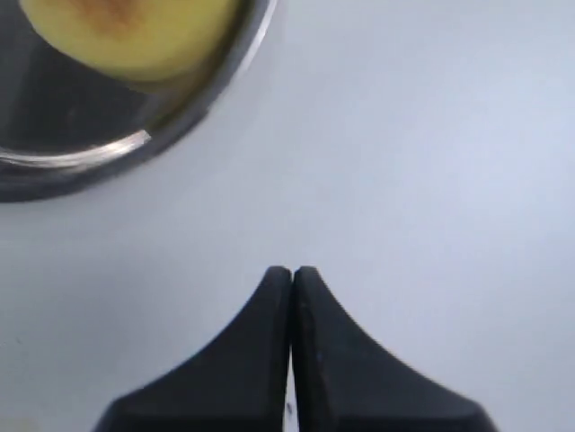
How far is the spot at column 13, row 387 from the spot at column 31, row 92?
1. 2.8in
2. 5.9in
2
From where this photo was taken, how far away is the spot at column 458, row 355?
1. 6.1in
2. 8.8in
2
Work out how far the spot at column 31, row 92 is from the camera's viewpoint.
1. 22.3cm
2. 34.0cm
1
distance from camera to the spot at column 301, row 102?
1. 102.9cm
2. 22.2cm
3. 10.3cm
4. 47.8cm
2
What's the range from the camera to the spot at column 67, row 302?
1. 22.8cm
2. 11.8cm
1
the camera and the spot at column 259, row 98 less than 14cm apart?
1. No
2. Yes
1
